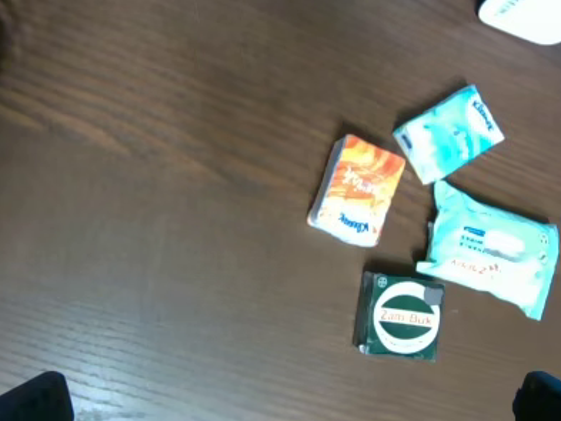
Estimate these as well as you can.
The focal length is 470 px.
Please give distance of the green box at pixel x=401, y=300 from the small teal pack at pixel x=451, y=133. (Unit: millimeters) 138
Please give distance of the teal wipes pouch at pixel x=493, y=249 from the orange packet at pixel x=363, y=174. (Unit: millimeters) 122
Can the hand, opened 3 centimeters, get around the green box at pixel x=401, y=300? No
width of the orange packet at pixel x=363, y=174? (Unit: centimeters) 5.5
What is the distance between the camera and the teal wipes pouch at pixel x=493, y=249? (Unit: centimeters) 36.9
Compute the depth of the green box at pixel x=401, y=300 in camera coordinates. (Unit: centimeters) 35.9
